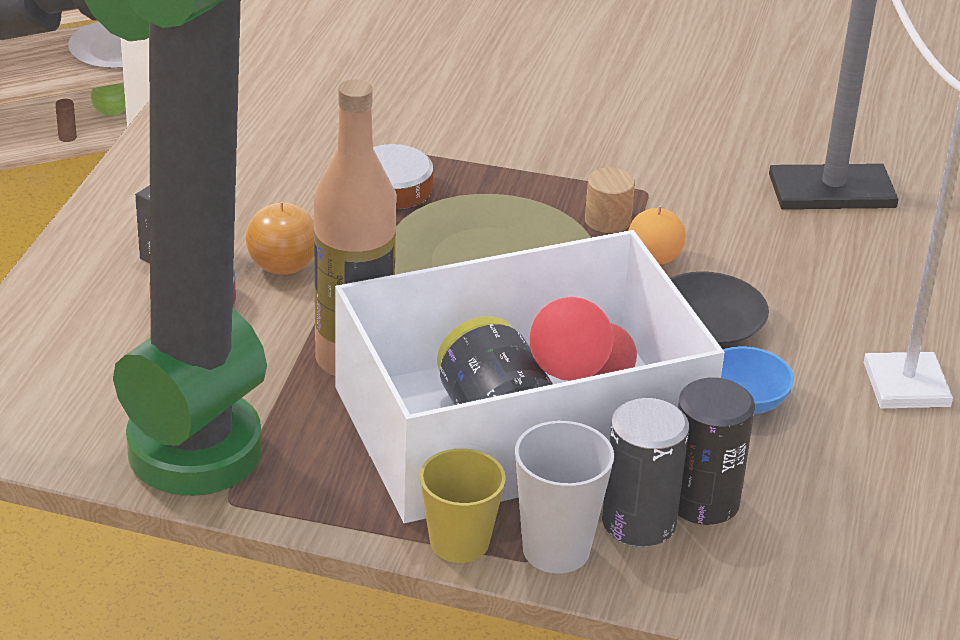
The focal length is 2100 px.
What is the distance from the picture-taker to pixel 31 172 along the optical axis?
3.882 metres

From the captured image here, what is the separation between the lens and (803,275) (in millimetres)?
2182

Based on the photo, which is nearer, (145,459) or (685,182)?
(145,459)

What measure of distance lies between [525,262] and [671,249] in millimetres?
225

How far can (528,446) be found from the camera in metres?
1.794

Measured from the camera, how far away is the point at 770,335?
2.097 m

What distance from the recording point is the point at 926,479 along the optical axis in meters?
1.932

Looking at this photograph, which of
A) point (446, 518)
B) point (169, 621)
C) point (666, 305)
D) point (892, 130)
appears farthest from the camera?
point (169, 621)

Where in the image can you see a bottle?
[350,216]

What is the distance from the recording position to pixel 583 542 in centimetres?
179.5

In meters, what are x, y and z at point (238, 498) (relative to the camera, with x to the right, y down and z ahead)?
(-0.215, 0.159, 1.873)

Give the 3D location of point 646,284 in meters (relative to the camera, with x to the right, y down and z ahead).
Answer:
(0.159, -0.034, 2.003)

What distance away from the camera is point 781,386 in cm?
201.0

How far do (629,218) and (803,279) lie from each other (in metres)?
0.195

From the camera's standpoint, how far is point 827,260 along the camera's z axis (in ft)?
7.234

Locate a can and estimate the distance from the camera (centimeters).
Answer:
(715,449), 181.3 centimeters

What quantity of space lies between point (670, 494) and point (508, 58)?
33.48 inches

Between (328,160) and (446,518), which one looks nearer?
(446,518)

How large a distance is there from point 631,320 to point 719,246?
20.7cm
